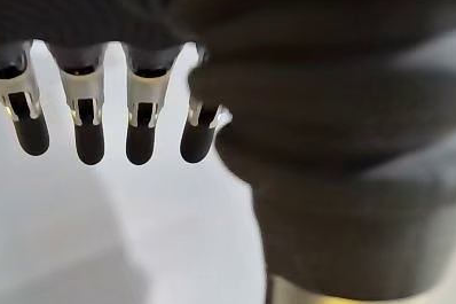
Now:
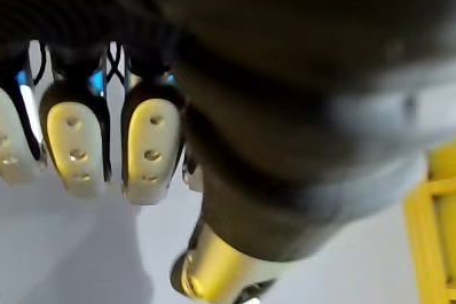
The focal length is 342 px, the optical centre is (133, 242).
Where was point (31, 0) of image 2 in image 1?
on the gripper
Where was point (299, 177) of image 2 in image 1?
on the gripper
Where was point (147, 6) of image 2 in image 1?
on the gripper
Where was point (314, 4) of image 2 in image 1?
on the gripper
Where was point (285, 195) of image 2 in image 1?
on the gripper
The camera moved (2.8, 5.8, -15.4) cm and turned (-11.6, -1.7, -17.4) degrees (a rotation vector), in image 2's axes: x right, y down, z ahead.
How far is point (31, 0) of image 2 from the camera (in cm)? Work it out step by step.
Match in image 1: it moves with the camera, so can't triangulate
Depth by eye ≈ 5.9 cm
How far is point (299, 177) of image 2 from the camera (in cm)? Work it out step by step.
Match in image 1: it moves with the camera, so can't triangulate
Depth by eye ≈ 5.8 cm
